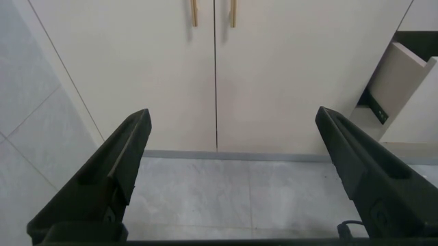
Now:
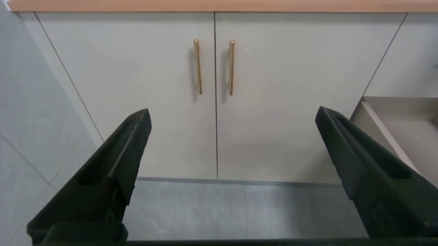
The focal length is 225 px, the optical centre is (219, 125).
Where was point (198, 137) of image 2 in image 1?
[194, 90]
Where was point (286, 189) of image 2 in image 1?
[295, 165]
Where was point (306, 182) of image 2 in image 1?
[319, 153]
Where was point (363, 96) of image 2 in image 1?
[398, 28]
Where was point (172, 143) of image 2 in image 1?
[164, 99]
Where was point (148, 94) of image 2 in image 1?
[131, 27]
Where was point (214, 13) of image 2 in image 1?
out of view
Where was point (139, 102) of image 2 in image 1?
[121, 39]
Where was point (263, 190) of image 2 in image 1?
[269, 166]
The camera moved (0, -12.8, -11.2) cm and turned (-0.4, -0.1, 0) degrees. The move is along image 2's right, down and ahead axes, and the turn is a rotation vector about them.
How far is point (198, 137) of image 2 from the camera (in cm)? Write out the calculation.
Same point in image 1: (194, 90)
Lens distortion: small
Corrected for the turn = (194, 90) rotated by (0.4, 0.1, 0) degrees = (194, 88)
Shift in y = 88 − 137 = -49 px
Pixels from centre = 88 − 125 = -37 px
Depth = (focal length × move down − pixels from centre × move ahead) / shift = (225 × (-12.8) − (-37) × (-11.2)) / (-49) = (-2880 − 414.4) / (-49) = -3294.4 / (-49) = 67.2 cm
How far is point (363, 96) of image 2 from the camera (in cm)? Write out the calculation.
Same point in image 1: (398, 28)
Lens distortion: small
Corrected for the turn = (398, 28) rotated by (0.4, 0.1, 0) degrees = (399, 26)
Shift in y = 26 − 96 = -70 px
Pixels from centre = 26 − 125 = -99 px
Depth = (focal length × move down − pixels from centre × move ahead) / shift = (225 × (-12.8) − (-99) × (-11.2)) / (-70) = (-2880 − 1108.8) / (-70) = -3988.8 / (-70) = 57.0 cm
